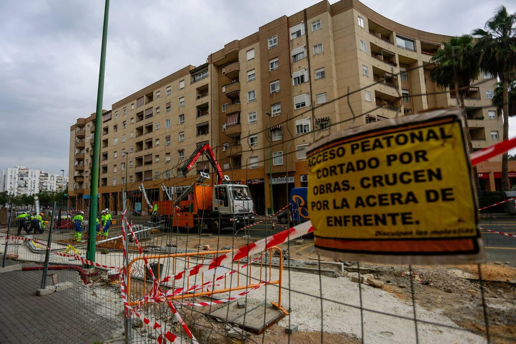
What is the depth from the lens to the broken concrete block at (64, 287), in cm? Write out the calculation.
Opposite edges: (55, 288), (72, 283)
Actual size across the view ~ 40.7 cm
Size in the image = sqrt((72 - 55)**2 + (288 - 283)**2) = 18 px
Focal length ~ 280 px
Depth = focal length * actual size / size in the image = 280 * 40.7 / 18 = 633.1 cm
